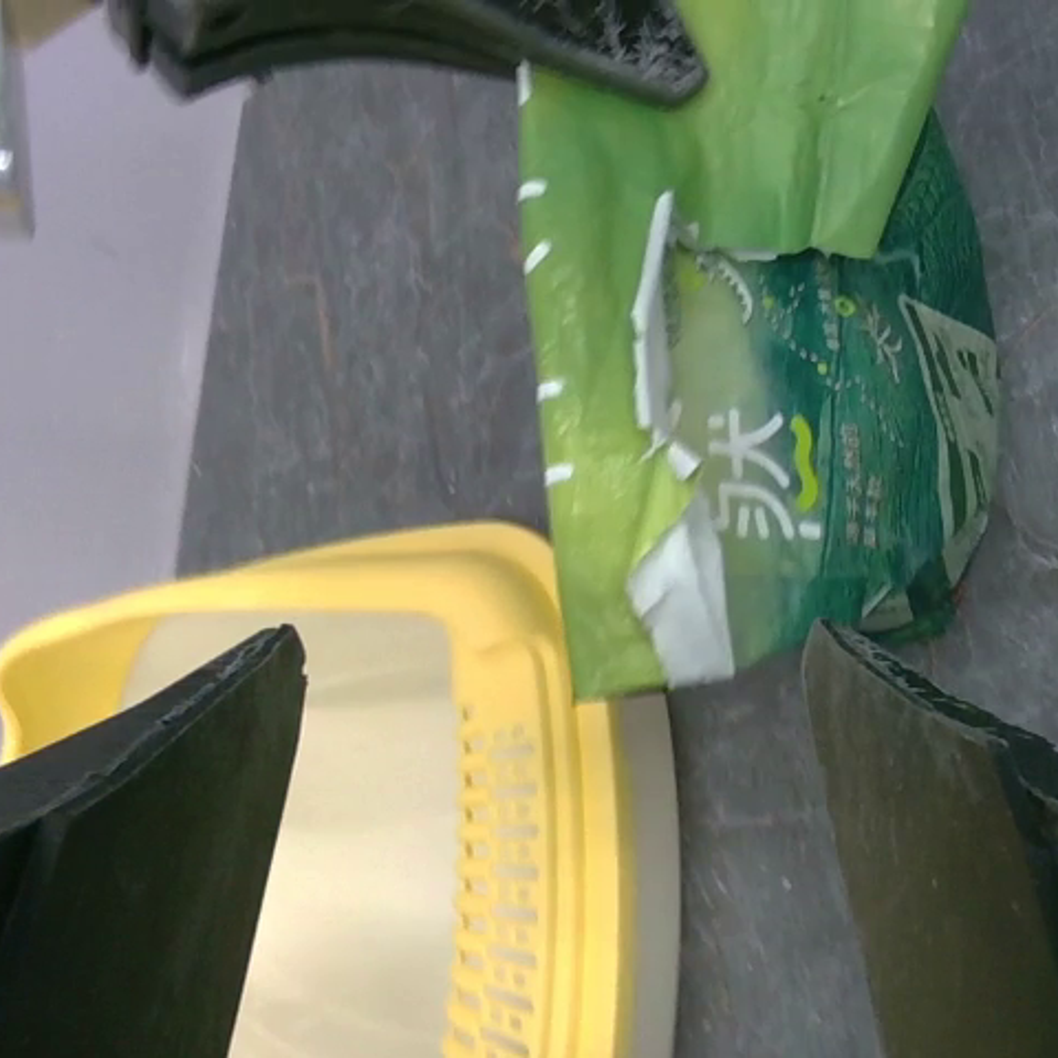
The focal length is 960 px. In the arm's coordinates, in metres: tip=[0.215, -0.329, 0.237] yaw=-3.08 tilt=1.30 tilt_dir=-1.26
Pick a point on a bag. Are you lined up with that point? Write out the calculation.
Bag: pixel (765, 397)
Going straight down, the gripper lands at: (1014, 751)
Gap right in the image ~ 0.001 m
Gap up in the image ~ 0.070 m
Image right, in the arm's axes = (cos(yaw), sin(yaw)) = (cos(-3.08), sin(-3.08)) = (-0.998, -0.062)
Image up, in the arm's axes = (-sin(yaw), cos(yaw)) = (0.062, -0.998)
Move = gap right * image right + gap up * image up = 0.001 * (-0.998, -0.062) + 0.070 * (0.062, -0.998) = (0.003, -0.070) m
New position = tip + move = (0.215, -0.329) + (0.003, -0.070) = (0.218, -0.399) m
Length of the move = sqrt(0.003**2 + (-0.070)**2) = 0.070 m
Lined up (within 0.02 m)? 0.070 >= 0.02, so no
